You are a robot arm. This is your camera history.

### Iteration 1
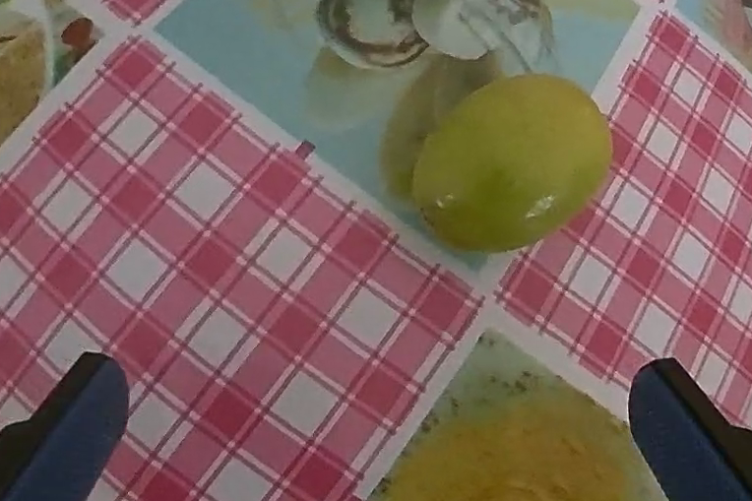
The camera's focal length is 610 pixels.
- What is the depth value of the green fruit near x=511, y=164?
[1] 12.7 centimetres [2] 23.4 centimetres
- 1

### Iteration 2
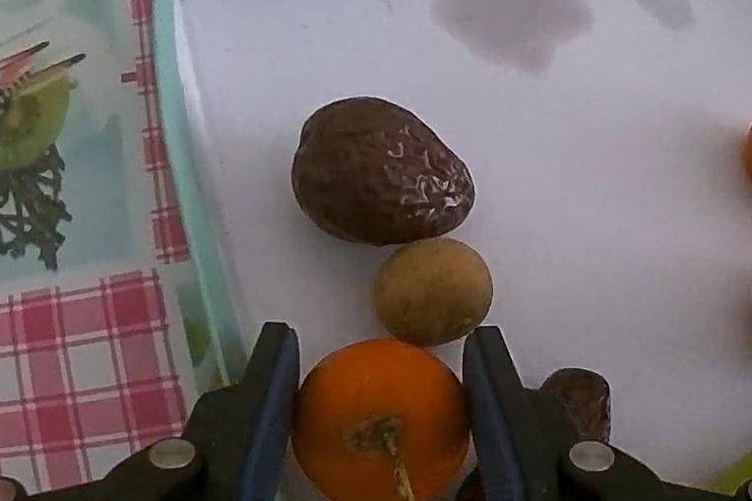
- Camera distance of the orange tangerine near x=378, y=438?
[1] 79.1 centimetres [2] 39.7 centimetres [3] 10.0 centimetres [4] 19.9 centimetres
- 3
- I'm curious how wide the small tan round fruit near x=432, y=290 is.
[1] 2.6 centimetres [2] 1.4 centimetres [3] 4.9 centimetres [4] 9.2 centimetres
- 1
